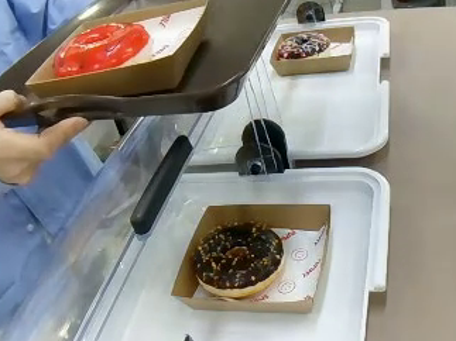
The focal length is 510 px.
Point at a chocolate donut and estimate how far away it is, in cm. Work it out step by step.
Position in the image: (240, 257)
Edge pixels: (194, 260), (283, 260)
Apparent span = 283 - 194 = 89 px
True span ≈ 9.2 cm
Distance from the camera = focal length × true span / apparent span = 510 × 9.2 / 89 = 52.7 cm
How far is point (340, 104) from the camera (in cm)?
75.0
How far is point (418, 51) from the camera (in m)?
0.86
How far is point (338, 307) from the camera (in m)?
0.47
